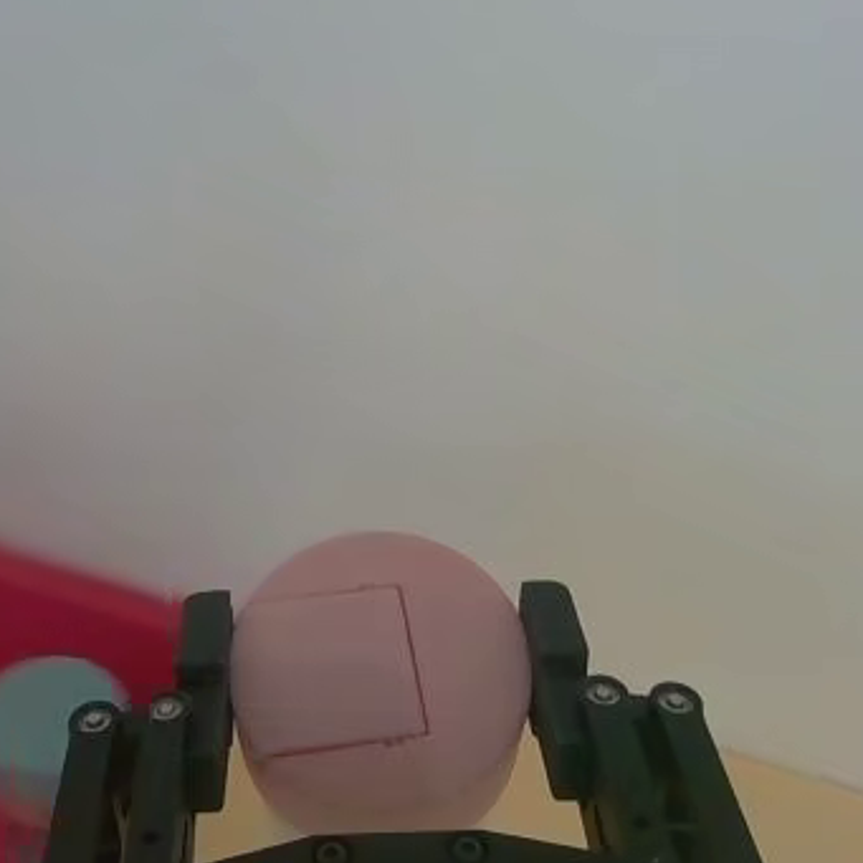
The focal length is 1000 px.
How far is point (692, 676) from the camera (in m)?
0.34
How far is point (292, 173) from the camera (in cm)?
29.9
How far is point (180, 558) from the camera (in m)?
0.41
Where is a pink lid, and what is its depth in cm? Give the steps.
Pixel: (380, 669)
Edge pixels: (234, 682), (527, 682)
Apparent size = 527 − 234 = 293 px
Real size ≈ 4.7 cm
Depth = focal length × real size ÷ apparent size = 1000 × 4.7 ÷ 293 = 16.0 cm
